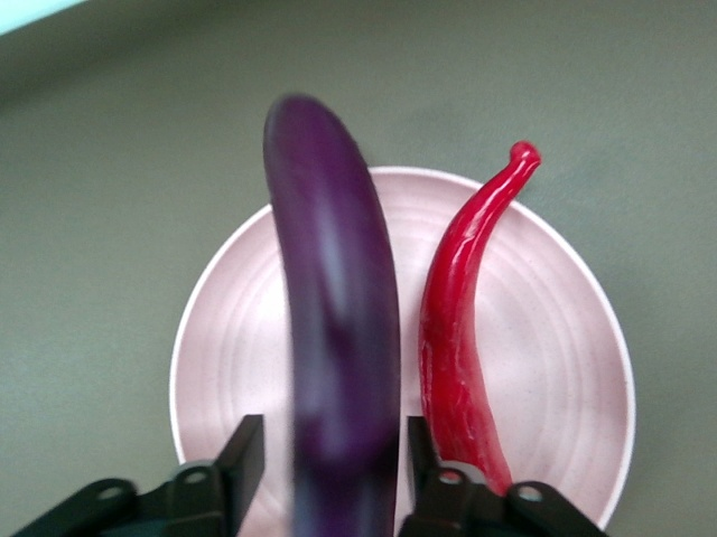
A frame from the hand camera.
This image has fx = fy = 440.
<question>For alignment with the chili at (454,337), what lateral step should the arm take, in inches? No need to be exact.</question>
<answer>Just about 2 in right.</answer>
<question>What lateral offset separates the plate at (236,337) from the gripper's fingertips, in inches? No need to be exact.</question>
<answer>For the plate at (236,337): 2 in left.</answer>
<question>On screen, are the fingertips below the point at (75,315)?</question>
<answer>Yes.</answer>
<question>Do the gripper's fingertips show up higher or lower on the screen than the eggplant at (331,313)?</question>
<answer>In the image, the gripper's fingertips appear lower than the eggplant at (331,313).</answer>
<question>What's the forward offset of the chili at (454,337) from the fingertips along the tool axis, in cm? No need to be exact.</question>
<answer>Around 3 cm to go.</answer>
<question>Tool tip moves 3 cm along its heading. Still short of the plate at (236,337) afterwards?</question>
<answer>Yes.</answer>
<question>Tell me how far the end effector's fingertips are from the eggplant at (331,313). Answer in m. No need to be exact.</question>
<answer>Around 0.05 m to the eggplant at (331,313).</answer>
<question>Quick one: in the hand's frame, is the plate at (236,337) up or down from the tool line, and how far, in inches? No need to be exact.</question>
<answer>It's 1 in up.</answer>
